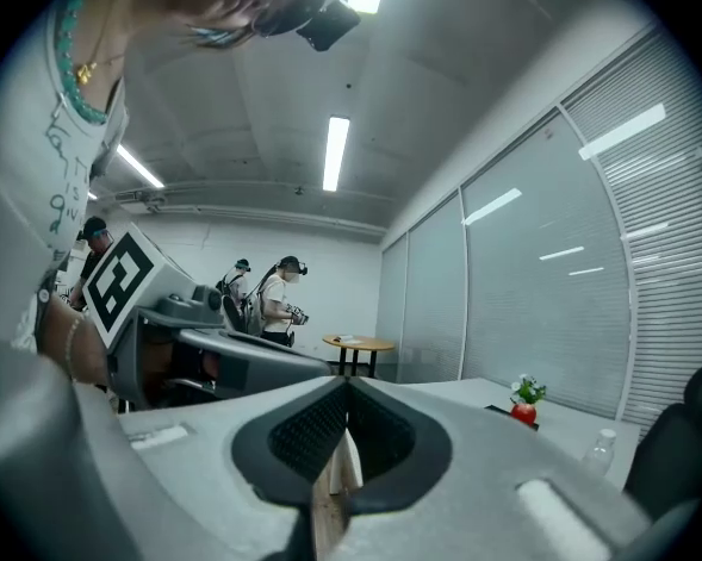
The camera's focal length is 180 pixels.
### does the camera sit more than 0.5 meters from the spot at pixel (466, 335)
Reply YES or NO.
YES

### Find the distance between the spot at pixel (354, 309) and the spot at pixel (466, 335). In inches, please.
Looks like 92.7 inches.

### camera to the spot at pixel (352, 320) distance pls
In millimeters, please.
I'd estimate 3402 millimeters.

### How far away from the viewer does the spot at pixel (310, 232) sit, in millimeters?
Estimated at 3627 millimeters.

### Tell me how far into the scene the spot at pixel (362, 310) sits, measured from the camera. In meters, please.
3.460 meters or so.

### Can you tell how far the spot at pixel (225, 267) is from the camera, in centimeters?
The camera is 330.7 centimeters from the spot at pixel (225, 267).

